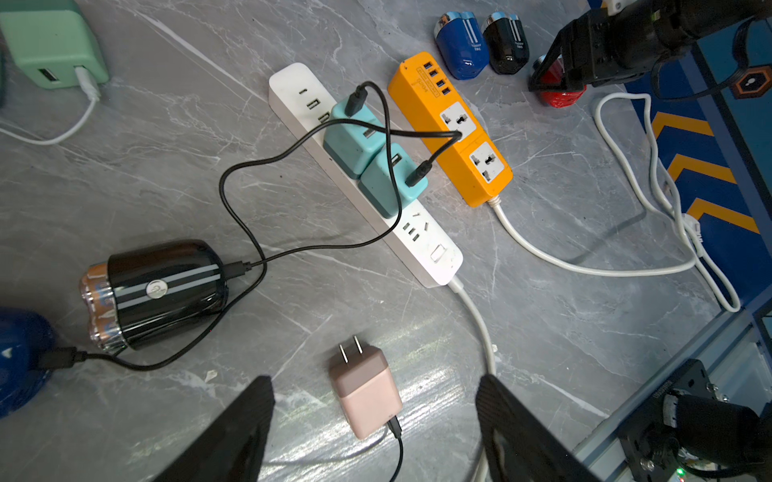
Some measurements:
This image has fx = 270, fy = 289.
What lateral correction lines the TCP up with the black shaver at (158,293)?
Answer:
left by 130 millimeters
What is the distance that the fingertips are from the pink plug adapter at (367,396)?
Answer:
about 116 millimeters
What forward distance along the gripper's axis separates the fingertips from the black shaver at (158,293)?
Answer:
about 67 millimeters
